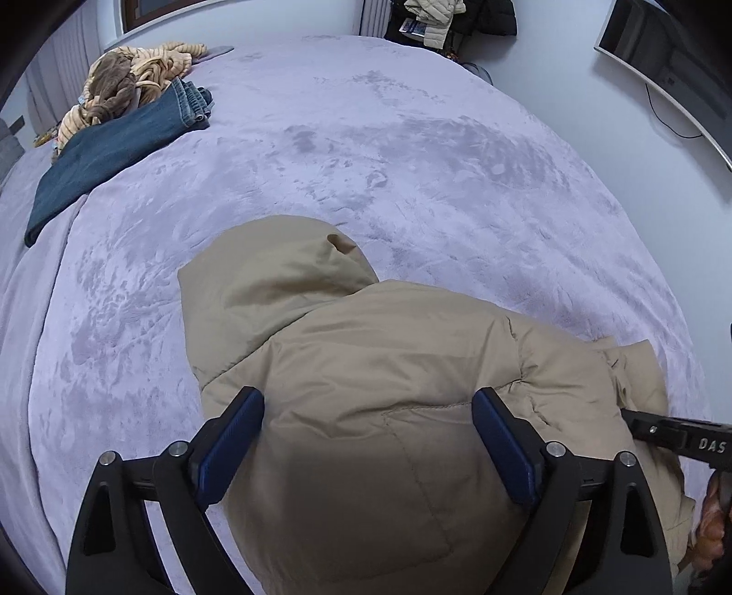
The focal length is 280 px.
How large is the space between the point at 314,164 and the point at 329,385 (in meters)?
0.26

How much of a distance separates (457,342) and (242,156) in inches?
13.00

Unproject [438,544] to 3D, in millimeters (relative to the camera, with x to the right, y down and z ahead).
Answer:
(31, 101, 90)

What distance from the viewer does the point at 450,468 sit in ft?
0.36

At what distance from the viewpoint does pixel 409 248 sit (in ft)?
0.81

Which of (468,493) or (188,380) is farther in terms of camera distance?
(188,380)

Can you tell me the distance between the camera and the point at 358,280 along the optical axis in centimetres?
17.8

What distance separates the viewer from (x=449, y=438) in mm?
120

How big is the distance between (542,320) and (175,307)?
1.039 feet

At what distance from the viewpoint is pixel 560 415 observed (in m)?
0.13

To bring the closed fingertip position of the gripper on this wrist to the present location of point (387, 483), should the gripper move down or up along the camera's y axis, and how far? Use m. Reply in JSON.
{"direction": "down", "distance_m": 0.040}

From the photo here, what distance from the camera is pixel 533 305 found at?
0.23 metres

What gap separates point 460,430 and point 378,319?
73mm

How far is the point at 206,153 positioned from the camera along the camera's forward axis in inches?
11.79

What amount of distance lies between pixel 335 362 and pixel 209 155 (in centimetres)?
35.0

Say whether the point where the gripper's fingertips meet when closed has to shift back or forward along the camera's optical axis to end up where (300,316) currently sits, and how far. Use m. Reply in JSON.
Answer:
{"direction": "forward", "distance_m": 0.025}

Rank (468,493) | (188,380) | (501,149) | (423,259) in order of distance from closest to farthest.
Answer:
(468,493) → (188,380) → (423,259) → (501,149)

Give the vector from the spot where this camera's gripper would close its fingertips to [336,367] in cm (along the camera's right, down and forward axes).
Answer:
(-1.5, -0.8, 0.5)

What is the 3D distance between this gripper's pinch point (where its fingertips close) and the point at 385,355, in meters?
0.02

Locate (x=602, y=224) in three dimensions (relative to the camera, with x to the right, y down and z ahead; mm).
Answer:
(341, -129, 292)

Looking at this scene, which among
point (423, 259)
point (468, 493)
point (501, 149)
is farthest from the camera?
point (501, 149)

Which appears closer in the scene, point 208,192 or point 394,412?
point 394,412

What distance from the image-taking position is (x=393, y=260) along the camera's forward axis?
238mm

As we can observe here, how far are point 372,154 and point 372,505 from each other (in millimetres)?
341

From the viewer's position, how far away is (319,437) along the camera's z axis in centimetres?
11.9

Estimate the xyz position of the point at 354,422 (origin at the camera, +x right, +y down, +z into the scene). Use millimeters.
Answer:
(-7, 50, 123)
